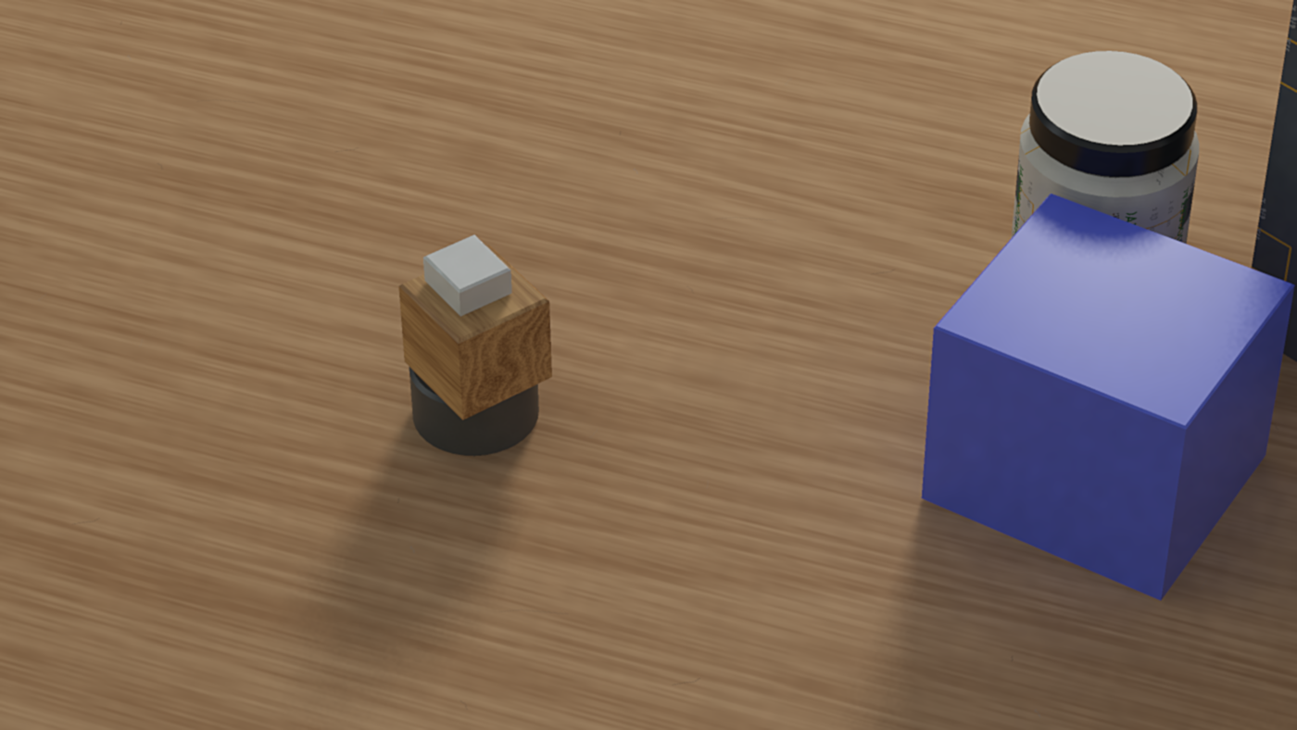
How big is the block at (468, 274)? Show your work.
True span ≈ 2.5 cm
Edges: (435, 289), (500, 260)
Apparent span = √((500 - 435)² + (289 - 260)²) = 71 px
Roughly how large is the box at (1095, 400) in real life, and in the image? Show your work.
True span ≈ 11.8 cm
Edges: (1034, 546), (1165, 236)
Apparent span = √((1165 - 1034)² + (546 - 236)²) = 337 px
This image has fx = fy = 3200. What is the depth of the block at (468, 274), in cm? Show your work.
Depth = focal length · true span / apparent span = 3200 · 2.5 / 71 = 112.7 cm
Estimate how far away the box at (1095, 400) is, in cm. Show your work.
Depth = focal length · true span / apparent span = 3200 · 11.8 / 337 = 112.0 cm
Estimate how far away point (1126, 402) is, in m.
1.059
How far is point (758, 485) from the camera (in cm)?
114.9
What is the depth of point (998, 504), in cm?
112.2
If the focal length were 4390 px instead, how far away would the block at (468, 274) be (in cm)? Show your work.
Depth = focal length · true span / apparent span = 4390 · 2.5 / 71 = 154.6 cm
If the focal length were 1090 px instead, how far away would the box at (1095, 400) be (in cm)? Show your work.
Depth = focal length · true span / apparent span = 1090 · 11.8 / 337 = 38.2 cm
